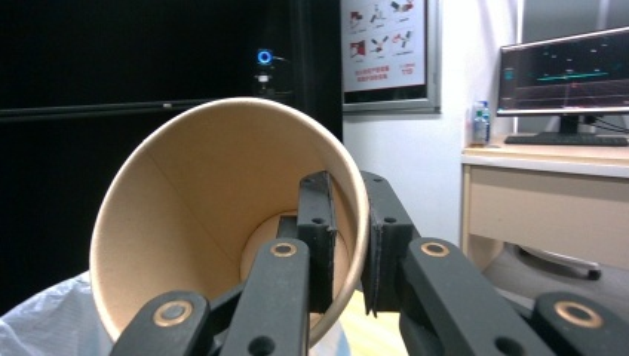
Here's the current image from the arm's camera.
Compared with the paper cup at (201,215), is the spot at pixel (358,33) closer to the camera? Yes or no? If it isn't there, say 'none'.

no

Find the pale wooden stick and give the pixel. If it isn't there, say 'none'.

none

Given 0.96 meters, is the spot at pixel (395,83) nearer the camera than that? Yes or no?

no

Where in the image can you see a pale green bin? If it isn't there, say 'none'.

none

